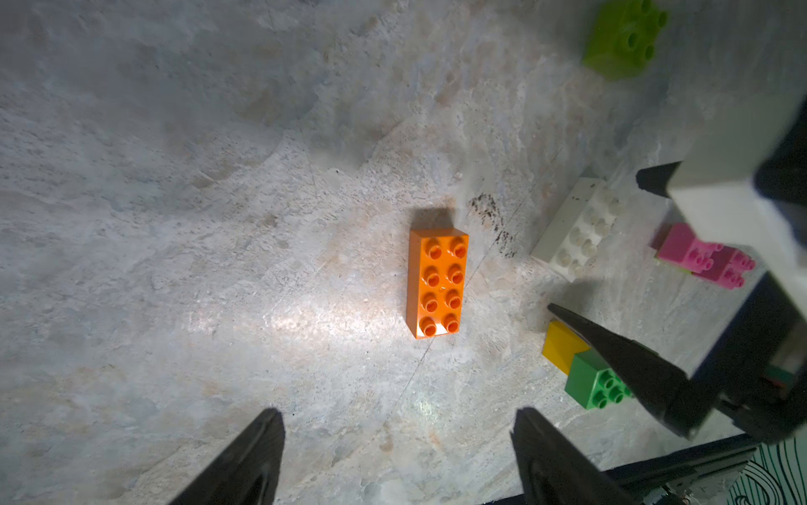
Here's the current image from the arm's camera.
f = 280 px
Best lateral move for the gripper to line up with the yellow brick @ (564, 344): right.
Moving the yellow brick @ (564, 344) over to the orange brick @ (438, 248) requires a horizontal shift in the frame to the left.
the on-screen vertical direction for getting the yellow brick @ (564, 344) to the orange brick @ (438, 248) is up
